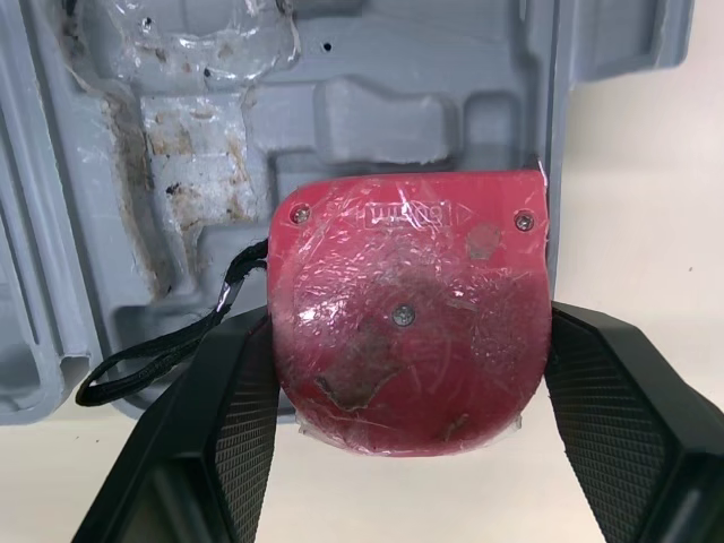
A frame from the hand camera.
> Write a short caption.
A robot gripper holding a scuffed red tape measure over a grey plastic case.
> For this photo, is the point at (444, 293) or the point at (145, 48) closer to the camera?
point at (444, 293)
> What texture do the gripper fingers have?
Their inner sides have a fine grid-like texture.
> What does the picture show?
A black gripper holds a worn red tool that looks like a tape measure with a black wrist strap, above a dirty grey plastic case on a pale surface.
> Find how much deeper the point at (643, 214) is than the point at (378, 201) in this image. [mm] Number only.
36
